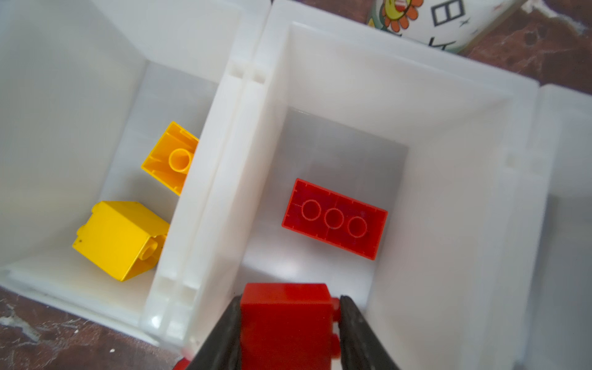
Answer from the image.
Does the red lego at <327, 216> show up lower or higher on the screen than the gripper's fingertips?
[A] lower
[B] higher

B

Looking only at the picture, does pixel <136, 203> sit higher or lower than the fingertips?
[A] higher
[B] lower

A

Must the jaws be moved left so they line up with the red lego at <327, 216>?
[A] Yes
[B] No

B

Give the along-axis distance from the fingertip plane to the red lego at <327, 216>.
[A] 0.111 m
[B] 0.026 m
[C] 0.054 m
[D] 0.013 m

C

